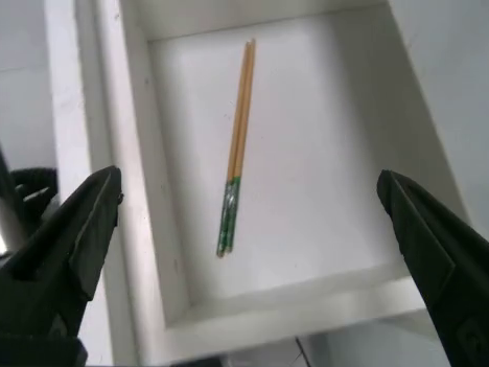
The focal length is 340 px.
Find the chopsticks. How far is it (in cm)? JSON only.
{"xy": [239, 146], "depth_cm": 35.4}
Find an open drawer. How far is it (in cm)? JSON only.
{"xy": [343, 209], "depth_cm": 33.5}
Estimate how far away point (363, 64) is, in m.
0.37
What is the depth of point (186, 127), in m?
0.36
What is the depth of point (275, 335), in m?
0.19
